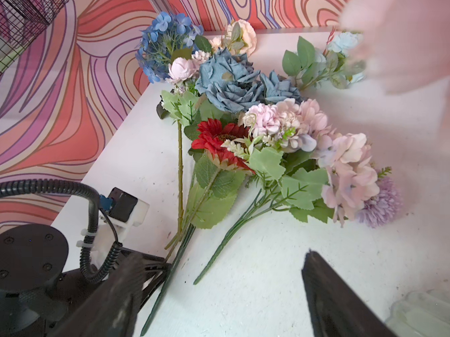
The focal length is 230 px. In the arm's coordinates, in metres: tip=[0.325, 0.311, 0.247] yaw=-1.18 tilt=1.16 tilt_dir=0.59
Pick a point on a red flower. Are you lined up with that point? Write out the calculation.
Red flower: pixel (228, 158)
Spot straight below the gripper: (303, 298)
Gap right in the image ≈ -0.041 m
Gap up in the image ≈ 0.124 m
Image right, in the arm's axes = (cos(yaw), sin(yaw)) = (cos(-1.18), sin(-1.18)) = (0.381, -0.925)
Image up, in the arm's axes = (-sin(yaw), cos(yaw)) = (0.925, 0.381)
Move = gap right × image right + gap up × image up = -0.041 × (0.381, -0.925) + 0.124 × (0.925, 0.381) = (0.099, 0.085) m
Goal = tip + move = (0.325, 0.311) + (0.099, 0.085) = (0.424, 0.396) m
Distance to move = √(0.099² + 0.085²) = 0.130 m
Lined up (within 0.02 m)? 0.130 ≥ 0.02, so no
